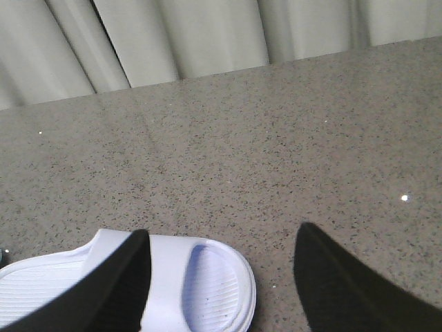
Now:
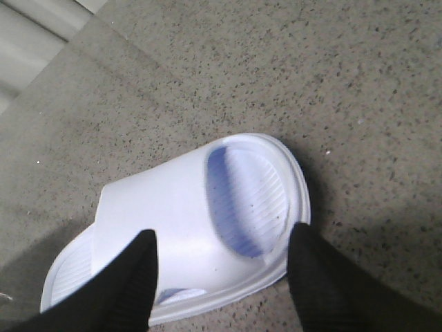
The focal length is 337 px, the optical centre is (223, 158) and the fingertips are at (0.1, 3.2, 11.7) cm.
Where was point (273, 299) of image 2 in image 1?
out of view
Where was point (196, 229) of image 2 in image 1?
[167, 296]
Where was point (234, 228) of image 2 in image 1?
[189, 310]
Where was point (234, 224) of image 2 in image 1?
[187, 307]
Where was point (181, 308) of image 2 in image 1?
out of view
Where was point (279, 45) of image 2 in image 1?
[267, 195]
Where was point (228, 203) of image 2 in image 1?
[190, 288]
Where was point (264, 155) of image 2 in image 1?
[233, 266]
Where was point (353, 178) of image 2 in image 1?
[284, 312]
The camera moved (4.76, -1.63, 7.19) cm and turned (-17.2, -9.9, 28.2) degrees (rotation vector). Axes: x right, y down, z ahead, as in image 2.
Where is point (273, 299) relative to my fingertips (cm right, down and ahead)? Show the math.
Match in image 1: out of view, so can't triangulate
Estimated depth ≈ 18.4 cm
Right of the camera = (x - centre x) * depth / focal length = (273 - 223) * 18.4 / 337 = 2.7 cm
Down from the camera = (y - centre y) * depth / focal length = (299 - 158) * 18.4 / 337 = 7.7 cm
From the fingertips = (right, down, depth) - fingertips = (2.7, 7.7, 18.4) - (0.1, 3.2, 11.7) = (2.6, 4.5, 6.7) cm
Between the fingers? no
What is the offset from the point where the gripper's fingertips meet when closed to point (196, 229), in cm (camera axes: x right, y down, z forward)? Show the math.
Match in image 1: (167, 296)
Lens distortion: small
With the camera's turn undone = (167, 296) rotated by (17.2, 9.9, -28.2) degrees = (269, 187)
Disparity in x = 269 - 196 = 73 px
Pixels from centre = 269 - 223 = 46 px
Depth = (focal length * move right - pixels from centre * move ahead) / disparity = (337 * 4.76 - 46 * 7.19) / 73 = (1604.12 - 330.74) / 73 = 1273.38 / 73 = 17.4 cm
Right of the camera = (x - centre x) * depth / focal length = (196 - 223) * 17.4 / 337 = -1.4 cm
Down from the camera = (y - centre y) * depth / focal length = (229 - 158) * 17.4 / 337 = 3.7 cm
From the fingertips = (right, down, depth) - fingertips = (-1.4, 3.7, 17.4) - (0.1, 3.2, 11.7) = (-1.5, 0.5, 5.7) cm
Between the fingers? no
